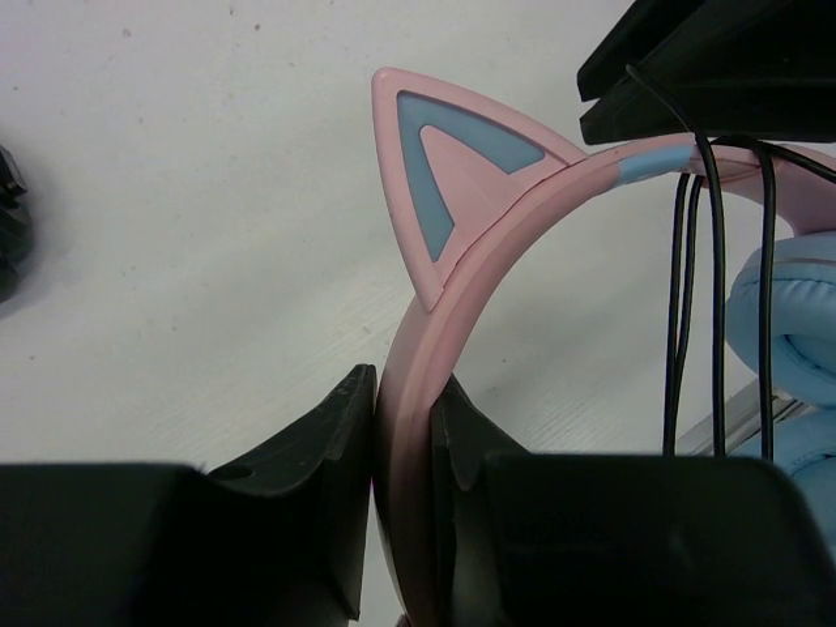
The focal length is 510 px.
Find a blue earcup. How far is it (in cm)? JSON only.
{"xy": [805, 260], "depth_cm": 14.8}
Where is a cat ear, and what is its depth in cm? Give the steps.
Location: (460, 156)
Opposite edges: (372, 98), (495, 221)
Span in the image = √((495 − 372)² + (221 − 98)²) = 174 px
Actual span ≈ 3.7 cm
Distance from the camera = focal length × actual span ÷ span in the image = 510 × 3.7 ÷ 174 = 10.8 cm
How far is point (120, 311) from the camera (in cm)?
38.5
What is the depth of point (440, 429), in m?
0.096
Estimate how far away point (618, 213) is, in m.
0.445
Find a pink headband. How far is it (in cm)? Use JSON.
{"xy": [500, 205], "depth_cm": 11.4}
